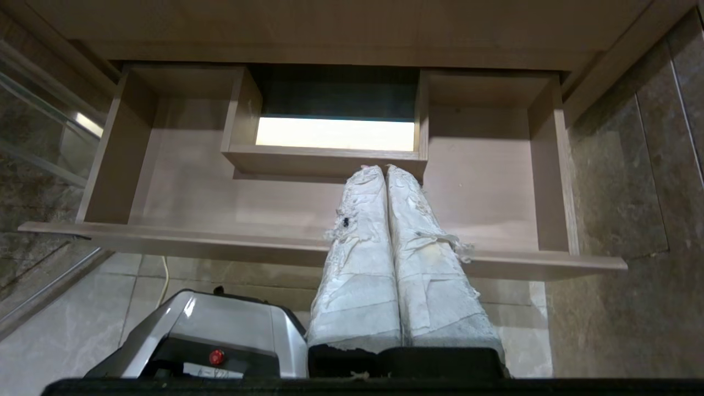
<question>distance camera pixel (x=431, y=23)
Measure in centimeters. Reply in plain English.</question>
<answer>The distance from the camera to pixel (x=431, y=23) is 55.4 centimeters.</answer>
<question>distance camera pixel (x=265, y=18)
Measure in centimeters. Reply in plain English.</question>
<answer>The distance from the camera to pixel (x=265, y=18) is 56.8 centimeters.</answer>
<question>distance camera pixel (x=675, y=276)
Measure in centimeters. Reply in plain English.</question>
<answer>The distance from the camera to pixel (x=675, y=276) is 51.7 centimeters.</answer>
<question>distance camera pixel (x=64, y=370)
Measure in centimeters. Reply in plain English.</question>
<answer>The distance from the camera to pixel (x=64, y=370) is 92.9 centimeters.</answer>
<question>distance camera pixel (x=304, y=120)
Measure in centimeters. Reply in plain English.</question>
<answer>The distance from the camera to pixel (x=304, y=120) is 84.3 centimeters.</answer>
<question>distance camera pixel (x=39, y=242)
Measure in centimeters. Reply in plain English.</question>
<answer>The distance from the camera to pixel (x=39, y=242) is 101.2 centimeters.</answer>
